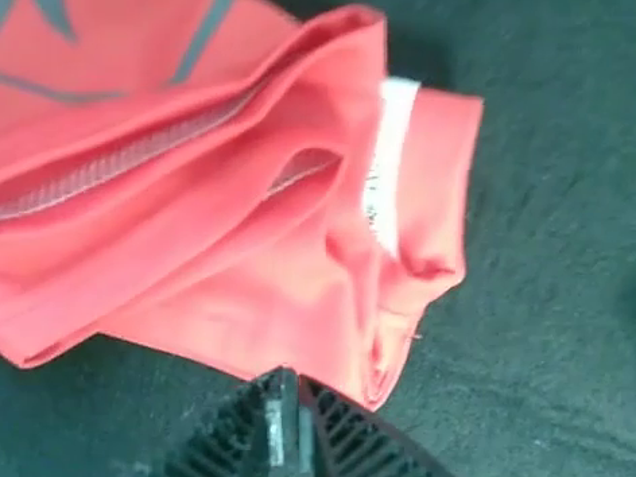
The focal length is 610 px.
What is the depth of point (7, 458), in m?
0.22
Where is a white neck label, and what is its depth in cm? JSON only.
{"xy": [391, 152], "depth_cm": 16.2}
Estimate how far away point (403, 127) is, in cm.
16.1
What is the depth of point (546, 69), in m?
0.18
